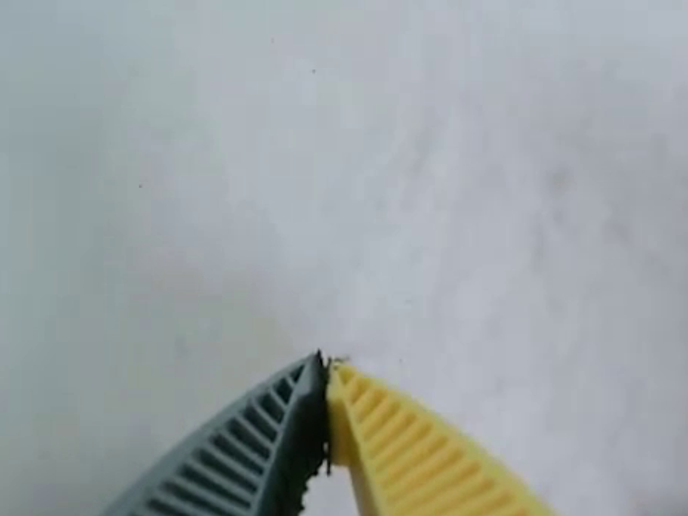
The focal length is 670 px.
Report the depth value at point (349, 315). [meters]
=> 0.190
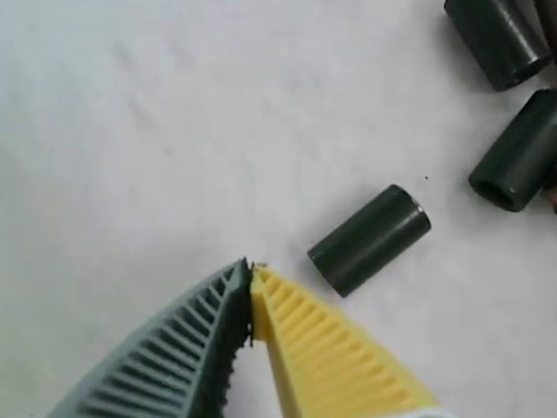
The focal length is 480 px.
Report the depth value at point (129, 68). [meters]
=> 0.193
